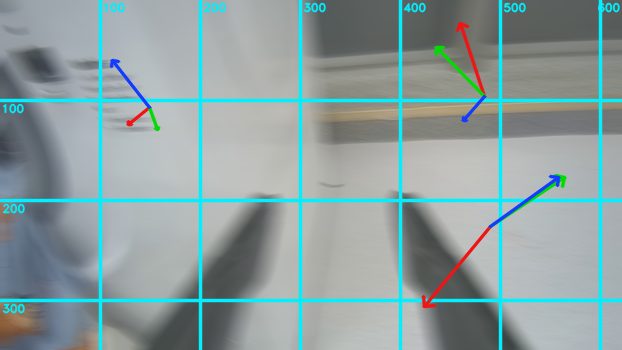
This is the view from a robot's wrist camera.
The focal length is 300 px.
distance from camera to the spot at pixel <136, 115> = 18.7cm
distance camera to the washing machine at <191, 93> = 19.2cm
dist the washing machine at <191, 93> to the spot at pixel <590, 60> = 130.1cm
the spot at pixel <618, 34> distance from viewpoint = 88.0cm
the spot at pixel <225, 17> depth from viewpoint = 22.6cm
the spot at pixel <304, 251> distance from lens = 48.2cm
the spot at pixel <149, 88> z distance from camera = 17.5cm
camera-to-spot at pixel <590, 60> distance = 90.4cm
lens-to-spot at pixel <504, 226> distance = 60.5cm
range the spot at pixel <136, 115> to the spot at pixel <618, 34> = 142.6cm
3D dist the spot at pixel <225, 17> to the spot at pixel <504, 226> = 65.0cm
